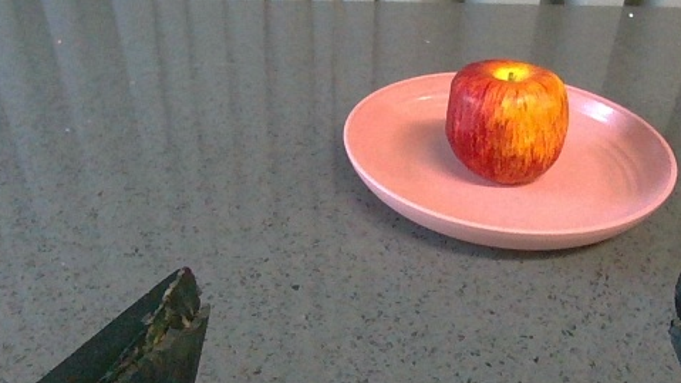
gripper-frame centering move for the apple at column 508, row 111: 5.9 cm to the right and 5.7 cm down
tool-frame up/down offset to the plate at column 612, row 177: 11.1 cm down
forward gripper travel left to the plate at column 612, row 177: 20.9 cm
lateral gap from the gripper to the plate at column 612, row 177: 13.2 cm to the right
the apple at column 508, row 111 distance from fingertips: 20.3 cm
